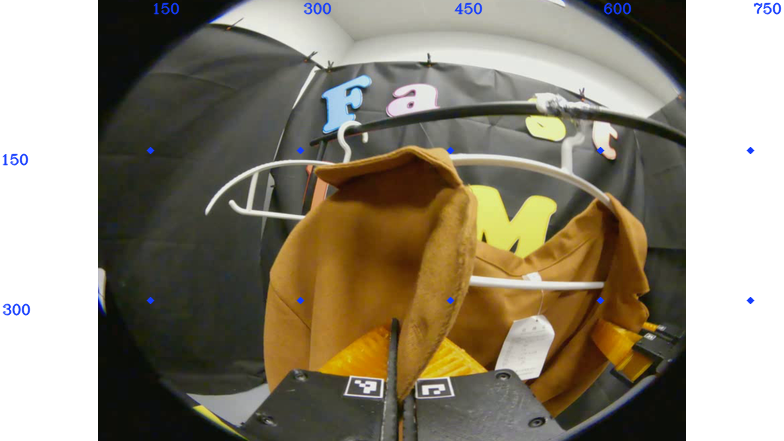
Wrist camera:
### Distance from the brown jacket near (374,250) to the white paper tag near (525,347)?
The vector from the white paper tag near (525,347) to the brown jacket near (374,250) has a length of 15.3 cm.

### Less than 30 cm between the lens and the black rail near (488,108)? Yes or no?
yes

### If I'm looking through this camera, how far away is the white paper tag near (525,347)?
The camera is separated from the white paper tag near (525,347) by 12.0 cm.

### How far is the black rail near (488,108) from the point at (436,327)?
The black rail near (488,108) and the point at (436,327) sit about 21.4 cm from each other.

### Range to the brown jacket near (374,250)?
The brown jacket near (374,250) has a depth from the camera of 11.1 cm.

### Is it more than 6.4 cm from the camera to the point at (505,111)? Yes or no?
yes

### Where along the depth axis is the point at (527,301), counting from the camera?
From the lens, the point at (527,301) is about 13.5 cm away.

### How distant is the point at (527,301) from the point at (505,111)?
The real-world distance between the point at (505,111) and the point at (527,301) is approximately 19.6 cm.

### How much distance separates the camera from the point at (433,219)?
The point at (433,219) lies at roughly 9.9 cm from the camera.

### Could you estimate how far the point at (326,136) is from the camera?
The point at (326,136) has a depth from the camera of 38.0 cm.

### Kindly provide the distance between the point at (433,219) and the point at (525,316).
The straight-line distance between the point at (433,219) and the point at (525,316) is 12.9 cm.

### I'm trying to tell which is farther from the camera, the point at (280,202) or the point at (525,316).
Between the point at (280,202) and the point at (525,316), the object deeper in the scene is the point at (280,202).

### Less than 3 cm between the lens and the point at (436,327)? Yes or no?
no

